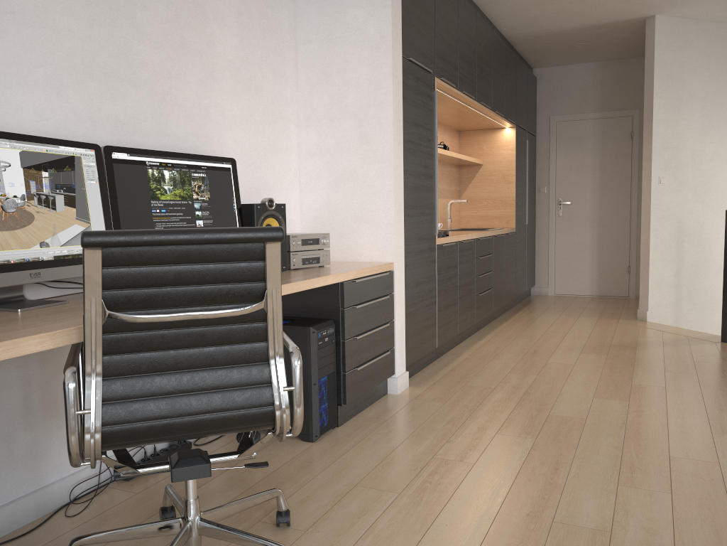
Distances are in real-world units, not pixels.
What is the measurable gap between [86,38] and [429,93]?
223cm

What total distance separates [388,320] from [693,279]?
3.83 m

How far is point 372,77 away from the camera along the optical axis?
11.3ft

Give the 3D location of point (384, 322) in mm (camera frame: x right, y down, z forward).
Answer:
(113, 267, 3404)

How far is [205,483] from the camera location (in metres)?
2.42

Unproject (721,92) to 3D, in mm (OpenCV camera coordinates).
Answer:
(3309, -1670, 5817)

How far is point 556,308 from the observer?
662 centimetres

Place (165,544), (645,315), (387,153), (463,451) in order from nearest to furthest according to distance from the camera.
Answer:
1. (165,544)
2. (463,451)
3. (387,153)
4. (645,315)

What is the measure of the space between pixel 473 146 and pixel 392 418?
13.7 feet

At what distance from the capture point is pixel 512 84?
20.5 feet

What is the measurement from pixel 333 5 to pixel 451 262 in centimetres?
191

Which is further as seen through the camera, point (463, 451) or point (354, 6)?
point (354, 6)

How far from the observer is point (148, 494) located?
2.33 meters

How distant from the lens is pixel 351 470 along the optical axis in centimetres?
252

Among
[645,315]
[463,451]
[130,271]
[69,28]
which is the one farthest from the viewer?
[645,315]

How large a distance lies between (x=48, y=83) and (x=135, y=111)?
0.40 metres

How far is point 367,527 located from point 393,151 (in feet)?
6.72

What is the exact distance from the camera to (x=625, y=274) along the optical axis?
7.26m

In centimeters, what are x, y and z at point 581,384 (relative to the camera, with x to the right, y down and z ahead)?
(128, 65, 371)

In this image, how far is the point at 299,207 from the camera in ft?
12.2

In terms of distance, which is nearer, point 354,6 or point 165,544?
point 165,544

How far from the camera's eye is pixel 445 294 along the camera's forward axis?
4.39 metres
